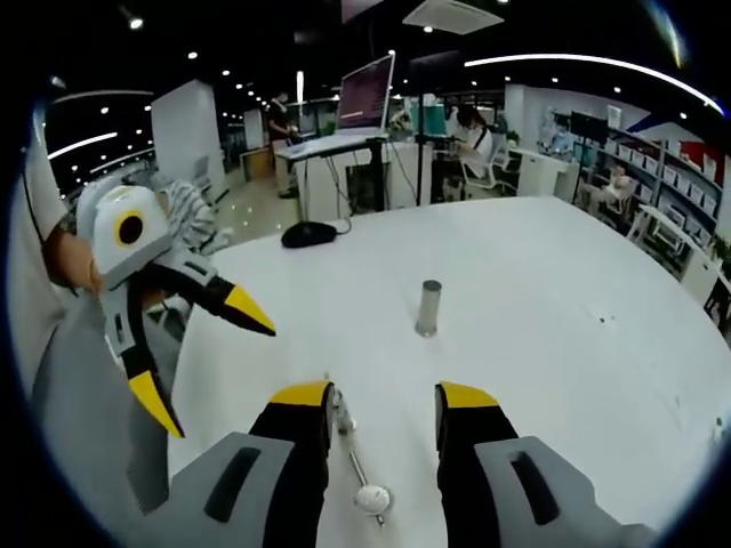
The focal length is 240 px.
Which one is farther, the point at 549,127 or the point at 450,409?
the point at 549,127

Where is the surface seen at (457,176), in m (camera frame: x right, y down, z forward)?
(0.755, -0.967, 2.061)

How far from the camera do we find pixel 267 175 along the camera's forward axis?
4.234 meters

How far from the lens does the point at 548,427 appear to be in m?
0.153

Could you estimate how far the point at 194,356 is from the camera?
0.232m

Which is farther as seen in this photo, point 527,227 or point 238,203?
point 238,203

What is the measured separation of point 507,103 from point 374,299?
6.222m

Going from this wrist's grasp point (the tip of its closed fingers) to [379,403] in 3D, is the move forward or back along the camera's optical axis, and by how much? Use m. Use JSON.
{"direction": "forward", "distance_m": 0.074}

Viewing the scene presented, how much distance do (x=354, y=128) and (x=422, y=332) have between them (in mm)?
650

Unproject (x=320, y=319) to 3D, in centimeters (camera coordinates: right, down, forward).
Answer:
(-7.0, 5.0, 29.0)

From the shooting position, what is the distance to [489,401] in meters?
0.082

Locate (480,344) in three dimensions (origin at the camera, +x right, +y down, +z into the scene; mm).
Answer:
(115, 73, 248)

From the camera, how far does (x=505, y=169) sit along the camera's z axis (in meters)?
2.984

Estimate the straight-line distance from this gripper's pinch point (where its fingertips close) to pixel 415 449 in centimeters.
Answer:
9.0

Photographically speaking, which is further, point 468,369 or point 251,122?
point 251,122

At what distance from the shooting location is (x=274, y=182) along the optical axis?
406.0 cm

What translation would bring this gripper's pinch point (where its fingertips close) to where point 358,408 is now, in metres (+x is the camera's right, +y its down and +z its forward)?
(-0.021, 0.055, 0.071)

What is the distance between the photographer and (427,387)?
0.691ft

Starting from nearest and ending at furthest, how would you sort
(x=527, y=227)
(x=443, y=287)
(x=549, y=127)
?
(x=443, y=287) → (x=527, y=227) → (x=549, y=127)

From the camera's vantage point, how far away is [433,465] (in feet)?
0.487

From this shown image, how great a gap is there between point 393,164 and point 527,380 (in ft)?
6.505

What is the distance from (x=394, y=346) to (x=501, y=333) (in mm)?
129

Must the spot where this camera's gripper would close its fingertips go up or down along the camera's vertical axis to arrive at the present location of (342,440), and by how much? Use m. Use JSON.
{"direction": "down", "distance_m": 0.074}

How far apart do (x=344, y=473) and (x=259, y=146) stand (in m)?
5.618

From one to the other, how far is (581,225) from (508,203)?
26.4 cm

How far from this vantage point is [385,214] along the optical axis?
1.835 ft

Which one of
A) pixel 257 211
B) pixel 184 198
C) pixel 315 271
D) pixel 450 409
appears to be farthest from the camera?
pixel 257 211
